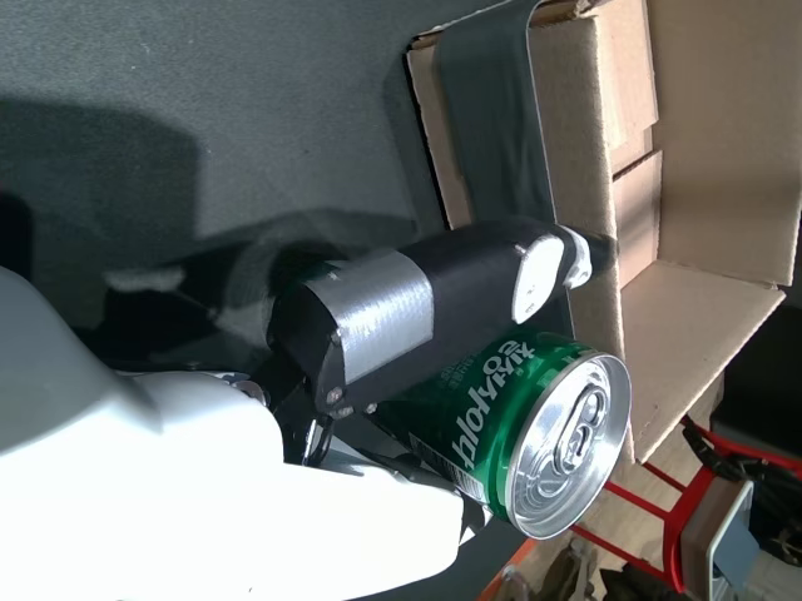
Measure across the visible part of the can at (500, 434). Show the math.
Physical span: about 4.7 cm
Opposite edges: (459, 487), (574, 341)
Apparent span = sqrt((574 - 459)^2 + (487 - 341)^2) = 186 px
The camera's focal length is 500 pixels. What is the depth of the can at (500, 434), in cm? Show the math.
Depth = focal length * physical span / apparent span = 500 * 4.7 / 186 = 12.6 cm
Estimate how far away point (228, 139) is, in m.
0.177
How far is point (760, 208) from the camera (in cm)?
30.2
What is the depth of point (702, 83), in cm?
28.2
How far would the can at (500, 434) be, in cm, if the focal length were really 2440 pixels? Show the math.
Depth = focal length * physical span / apparent span = 2440 * 4.7 / 186 = 61.7 cm
